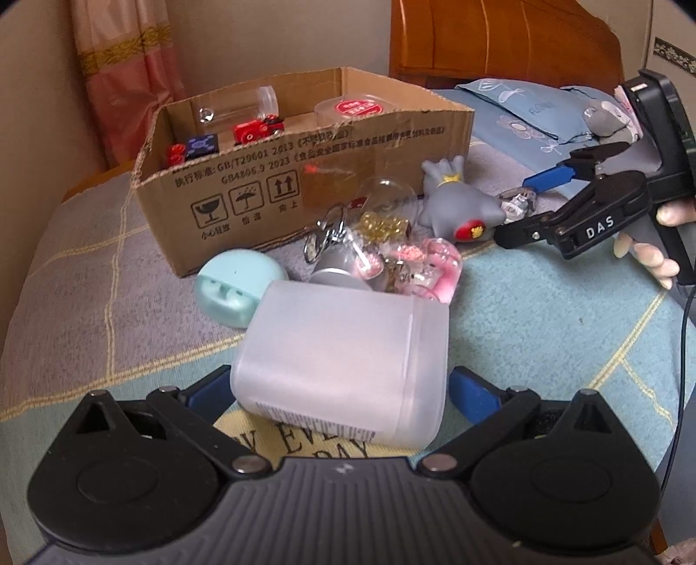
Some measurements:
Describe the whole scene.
A black gripper in the foreground reaches around a frosted white plastic container on a bed with a blue and grey cover. Behind it are a pale turquoise round item, a cluster of clear and shiny items, a grey toy and an open cardboard box with a few things inside. At the right, a hand holds another black gripper, with blue pillows and a wooden headboard behind.
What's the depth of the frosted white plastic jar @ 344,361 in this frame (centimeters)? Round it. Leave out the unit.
12
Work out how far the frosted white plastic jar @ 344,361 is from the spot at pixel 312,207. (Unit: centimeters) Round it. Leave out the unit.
13
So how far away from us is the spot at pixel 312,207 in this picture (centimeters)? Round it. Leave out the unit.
22
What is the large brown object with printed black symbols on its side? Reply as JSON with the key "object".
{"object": "cardboard box"}
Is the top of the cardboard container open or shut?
Open
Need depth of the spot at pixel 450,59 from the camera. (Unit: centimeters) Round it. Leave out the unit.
85
